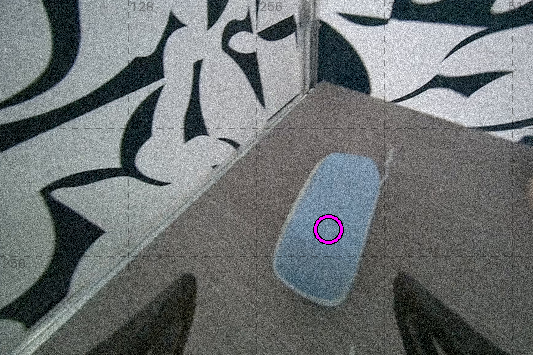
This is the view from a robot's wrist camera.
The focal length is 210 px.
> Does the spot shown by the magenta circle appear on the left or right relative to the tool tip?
right
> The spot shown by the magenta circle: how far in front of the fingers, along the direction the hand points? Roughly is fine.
99 mm
